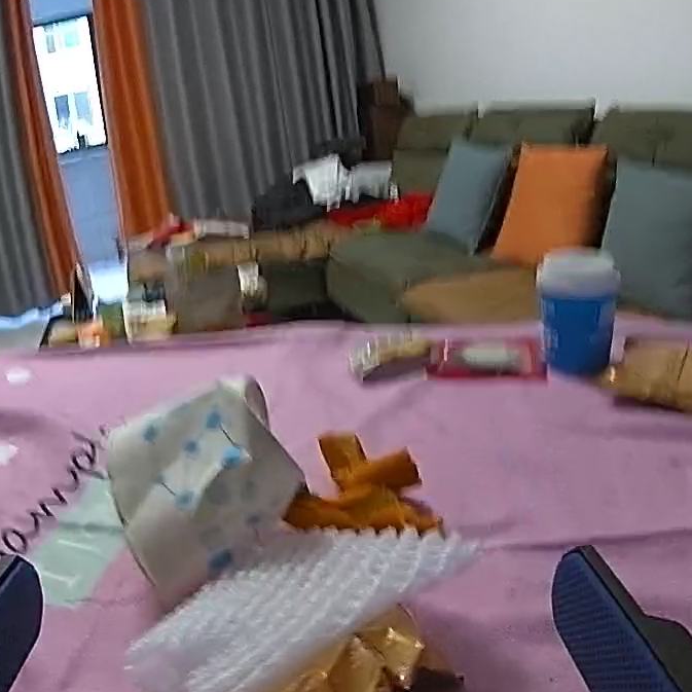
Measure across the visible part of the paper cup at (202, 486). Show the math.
Real size ≈ 7.9 cm
Opposite edges: (121, 527), (283, 446)
Apparent size = √((283 − 121)² + (527 − 446)²) = 181 px
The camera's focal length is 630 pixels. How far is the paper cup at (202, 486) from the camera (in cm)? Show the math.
Depth = focal length × real size ÷ apparent size = 630 × 7.9 ÷ 181 = 27.5 cm
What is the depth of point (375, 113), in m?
3.862
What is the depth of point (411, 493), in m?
0.319
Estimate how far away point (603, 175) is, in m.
1.930
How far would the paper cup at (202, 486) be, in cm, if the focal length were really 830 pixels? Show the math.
Depth = focal length × real size ÷ apparent size = 830 × 7.9 ÷ 181 = 36.2 cm
